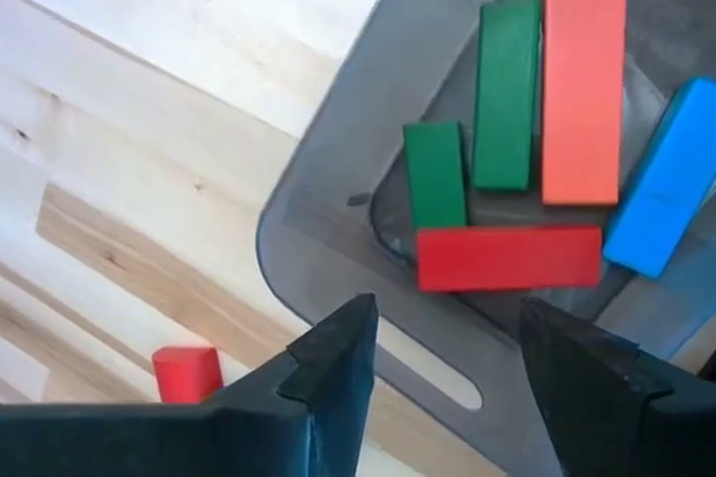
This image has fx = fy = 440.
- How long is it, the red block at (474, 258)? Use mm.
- About 74 mm.
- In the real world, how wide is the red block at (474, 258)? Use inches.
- About 1.0 in.
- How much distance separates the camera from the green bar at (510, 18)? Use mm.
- About 171 mm.
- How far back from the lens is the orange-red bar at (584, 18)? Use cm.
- About 16.3 cm.
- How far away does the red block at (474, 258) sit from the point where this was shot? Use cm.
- About 17.8 cm.
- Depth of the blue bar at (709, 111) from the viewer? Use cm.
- About 15.8 cm.
